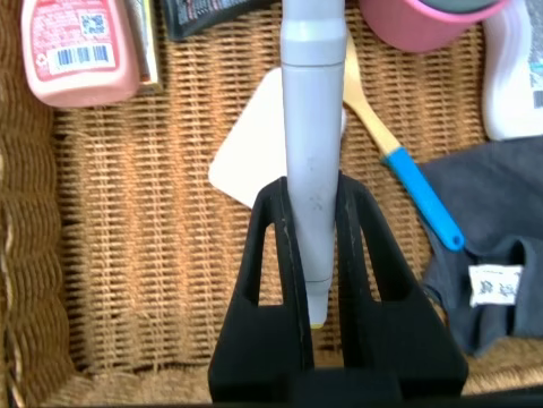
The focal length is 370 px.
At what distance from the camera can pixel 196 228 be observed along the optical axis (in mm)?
238

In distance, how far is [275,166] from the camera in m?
0.215

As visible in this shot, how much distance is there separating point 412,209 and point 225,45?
0.168 metres

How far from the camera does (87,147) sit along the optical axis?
233 mm

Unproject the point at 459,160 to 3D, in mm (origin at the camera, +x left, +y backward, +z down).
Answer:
(-128, -244, -30)

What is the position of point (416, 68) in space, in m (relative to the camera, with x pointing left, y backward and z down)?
(-0.103, -0.254, -0.095)

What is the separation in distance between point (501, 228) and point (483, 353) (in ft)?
0.254

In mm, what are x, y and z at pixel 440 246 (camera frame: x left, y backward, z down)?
(-110, -233, 27)

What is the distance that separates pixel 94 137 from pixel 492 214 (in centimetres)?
26.1

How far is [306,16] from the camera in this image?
85mm

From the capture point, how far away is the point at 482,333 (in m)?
0.211

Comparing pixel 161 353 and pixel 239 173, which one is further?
pixel 161 353

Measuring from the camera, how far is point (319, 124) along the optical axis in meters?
0.100

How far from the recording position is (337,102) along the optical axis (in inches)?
3.93

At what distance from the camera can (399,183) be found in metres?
0.250

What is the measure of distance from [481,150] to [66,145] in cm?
27.3

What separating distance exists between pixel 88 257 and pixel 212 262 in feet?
0.251

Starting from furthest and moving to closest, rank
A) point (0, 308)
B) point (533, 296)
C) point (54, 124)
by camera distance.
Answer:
point (54, 124)
point (533, 296)
point (0, 308)

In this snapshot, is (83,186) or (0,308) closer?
(0,308)

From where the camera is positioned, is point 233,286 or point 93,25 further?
point 233,286

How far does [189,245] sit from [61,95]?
0.110 m

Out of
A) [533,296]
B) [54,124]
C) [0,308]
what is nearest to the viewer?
[0,308]

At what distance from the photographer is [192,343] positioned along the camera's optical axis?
235 millimetres
